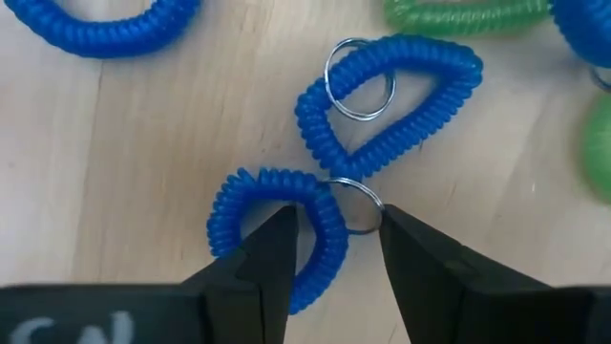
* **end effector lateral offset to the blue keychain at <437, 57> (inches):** right 1
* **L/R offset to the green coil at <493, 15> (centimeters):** right 4
